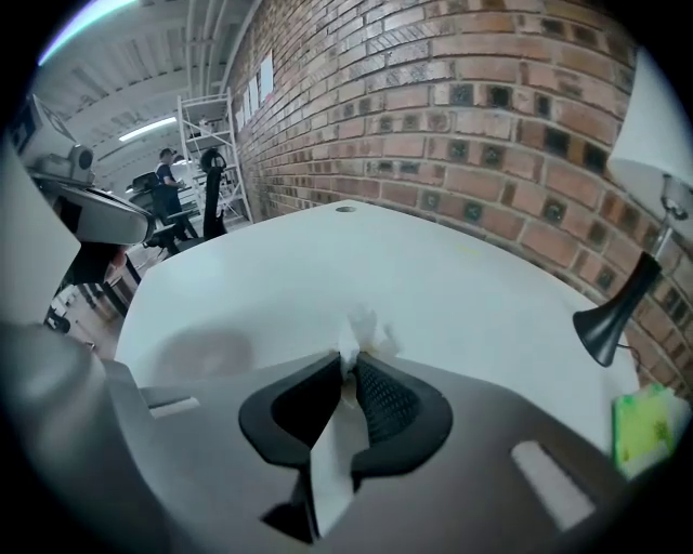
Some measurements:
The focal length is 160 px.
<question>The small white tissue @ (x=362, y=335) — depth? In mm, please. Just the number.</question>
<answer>133</answer>
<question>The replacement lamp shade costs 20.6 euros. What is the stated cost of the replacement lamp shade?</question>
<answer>The replacement lamp shade costs 20.6 euros.</answer>
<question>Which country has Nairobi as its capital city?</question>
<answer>Nairobi is the capital city of Kenya.</answer>
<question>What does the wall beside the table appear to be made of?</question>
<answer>The wall appears to be made of brick.</answer>
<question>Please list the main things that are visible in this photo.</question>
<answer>Table, lamp, wall, gripper, shelving, chair, person, ceiling lights.</answer>
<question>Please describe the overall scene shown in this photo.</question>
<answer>The photo presents a wide-angle view of an indoor workspace, with a gripper in the foreground positioned over a pale tabletop. A lamp stands at the right, next to a patterned wall. In the background at the left, a person can be seen near shelving and chairs beneath bright ceiling lights.</answer>
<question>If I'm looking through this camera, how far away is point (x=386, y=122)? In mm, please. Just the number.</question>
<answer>320</answer>
